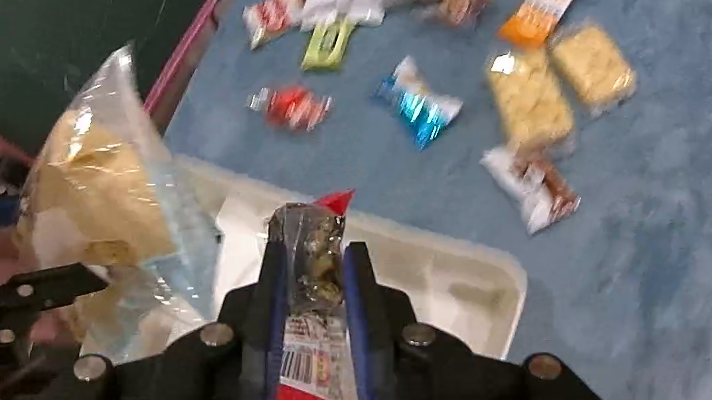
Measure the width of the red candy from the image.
4.5 centimeters.

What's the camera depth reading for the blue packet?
37.1 centimeters.

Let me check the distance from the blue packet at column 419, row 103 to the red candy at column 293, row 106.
12.2 centimeters.

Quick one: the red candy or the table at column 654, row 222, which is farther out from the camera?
The red candy.

